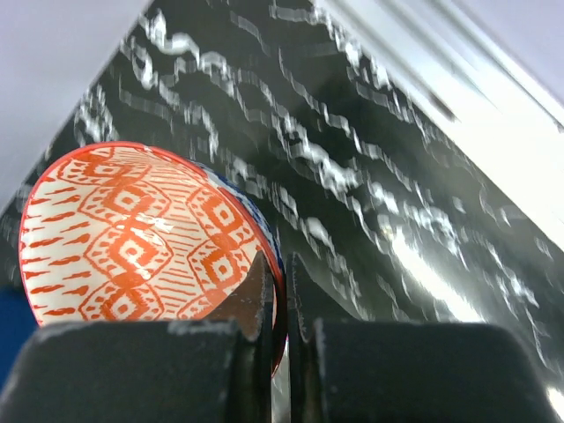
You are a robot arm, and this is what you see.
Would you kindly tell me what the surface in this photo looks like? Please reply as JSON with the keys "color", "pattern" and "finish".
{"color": "dark grey", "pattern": "white marble-like veins", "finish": "glossy"}
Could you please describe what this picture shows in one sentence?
A black gripper is at the edge of a tilted bowl with a red-orange and white pattern, above a dark, glossy surface with white marble-like veins.
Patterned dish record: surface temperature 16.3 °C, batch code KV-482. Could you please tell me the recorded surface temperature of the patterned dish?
16.3 °C
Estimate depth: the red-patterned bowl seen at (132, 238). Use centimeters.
16.6
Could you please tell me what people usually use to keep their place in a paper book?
A bookmark
